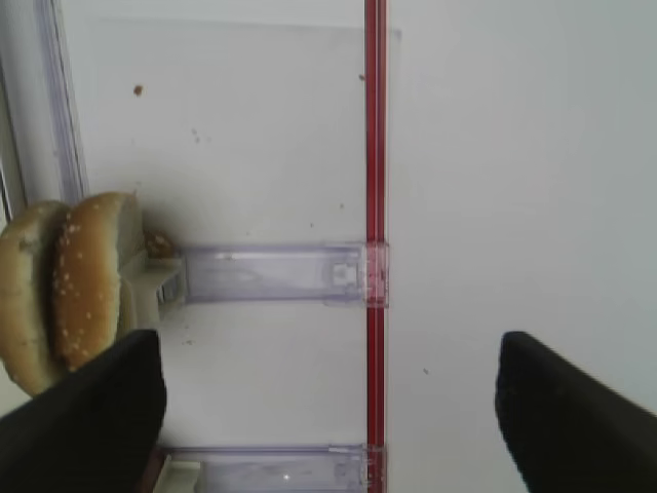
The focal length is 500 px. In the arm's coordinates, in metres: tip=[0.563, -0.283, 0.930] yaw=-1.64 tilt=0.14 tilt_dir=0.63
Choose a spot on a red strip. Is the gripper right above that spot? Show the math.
Red strip: pixel (377, 392)
Going straight down, the gripper lands at: (355, 213)
Error right in the picture ≈ 0.016 m
Error up in the picture ≈ -0.111 m
Picture right, in the arm's axes = (cos(yaw), sin(yaw)) = (cos(-1.64), sin(-1.64)) = (-0.069, -0.998)
Picture up, in the arm's axes = (-sin(yaw), cos(yaw)) = (0.998, -0.069)
Move = error right × picture right + error up × picture up = 0.016 × (-0.069, -0.998) + (-0.111) × (0.998, -0.069) = (-0.112, -0.008) m
Goal = tip + move = (0.563, -0.283) + (-0.112, -0.008) = (0.451, -0.291) m
Distance to move = √((-0.112)² + (-0.008)²) = 0.112 m
Lined up (within 0.02 m)? 0.112 ≥ 0.02, so no
